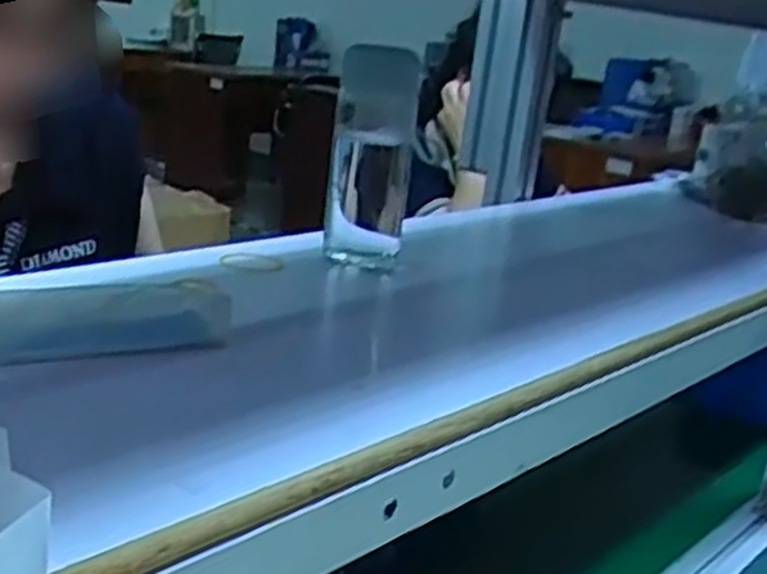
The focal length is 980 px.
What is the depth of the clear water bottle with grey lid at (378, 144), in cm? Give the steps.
Opposite edges: (384, 46), (359, 267)
True size ≈ 16.5 cm
Size in pixels = √((384 − 359)² + (267 − 46)²) = 222 px
Distance from the camera = focal length × true size / size in pixels = 980 × 16.5 / 222 = 72.8 cm
